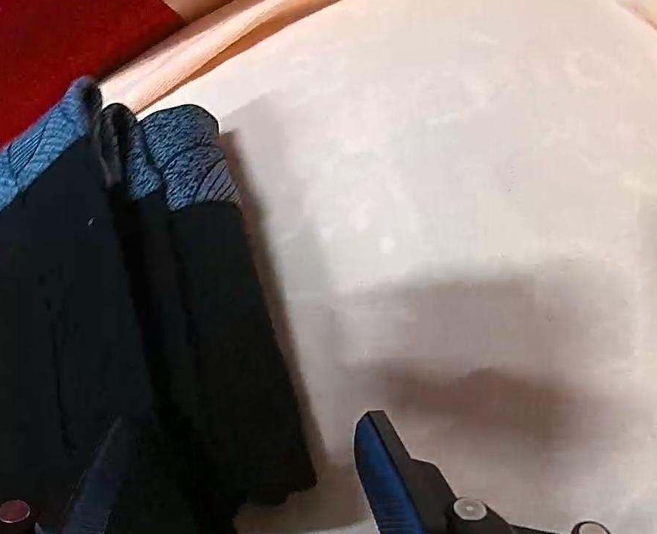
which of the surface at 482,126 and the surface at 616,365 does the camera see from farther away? surface at 482,126
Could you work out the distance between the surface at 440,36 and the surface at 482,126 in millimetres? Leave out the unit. 56
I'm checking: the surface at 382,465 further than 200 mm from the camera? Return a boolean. False
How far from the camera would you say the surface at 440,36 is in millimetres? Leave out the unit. 205
